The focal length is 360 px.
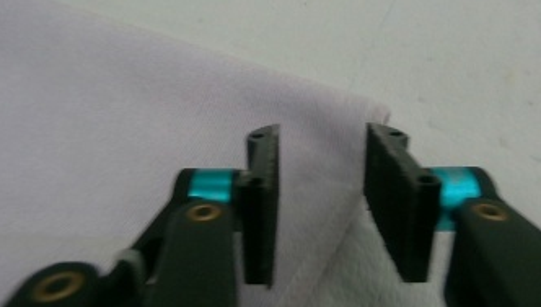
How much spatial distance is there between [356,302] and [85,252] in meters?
0.088

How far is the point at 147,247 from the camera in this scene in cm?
6.8

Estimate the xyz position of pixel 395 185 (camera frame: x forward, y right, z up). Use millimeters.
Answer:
(76, 27, -7)

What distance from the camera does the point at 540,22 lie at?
0.472ft

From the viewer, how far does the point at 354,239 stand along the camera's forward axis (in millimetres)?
111

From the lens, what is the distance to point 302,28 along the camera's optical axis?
15.8 centimetres

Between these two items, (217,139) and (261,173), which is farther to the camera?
(217,139)

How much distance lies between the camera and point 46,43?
173 millimetres

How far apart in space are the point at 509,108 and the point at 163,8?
16.0 cm

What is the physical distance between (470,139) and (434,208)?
68 mm

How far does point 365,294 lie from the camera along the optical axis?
4.06 inches

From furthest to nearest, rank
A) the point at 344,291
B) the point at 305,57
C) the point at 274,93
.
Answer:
1. the point at 305,57
2. the point at 274,93
3. the point at 344,291

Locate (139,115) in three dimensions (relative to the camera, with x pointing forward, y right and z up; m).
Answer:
(0.144, -0.052, 0.015)

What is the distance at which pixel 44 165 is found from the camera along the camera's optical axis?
13.9 cm

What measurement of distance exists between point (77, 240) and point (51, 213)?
0.016m

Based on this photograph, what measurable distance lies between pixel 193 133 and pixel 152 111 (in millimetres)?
28

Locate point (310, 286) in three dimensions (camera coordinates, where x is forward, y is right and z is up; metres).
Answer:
(0.101, 0.011, -0.038)

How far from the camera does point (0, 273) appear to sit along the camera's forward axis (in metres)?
0.120

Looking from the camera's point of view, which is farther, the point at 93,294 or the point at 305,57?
the point at 305,57

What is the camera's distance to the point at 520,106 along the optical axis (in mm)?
126

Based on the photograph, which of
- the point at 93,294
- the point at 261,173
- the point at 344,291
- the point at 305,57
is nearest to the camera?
the point at 93,294

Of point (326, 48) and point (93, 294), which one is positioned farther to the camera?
point (326, 48)

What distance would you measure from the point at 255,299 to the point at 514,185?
91mm
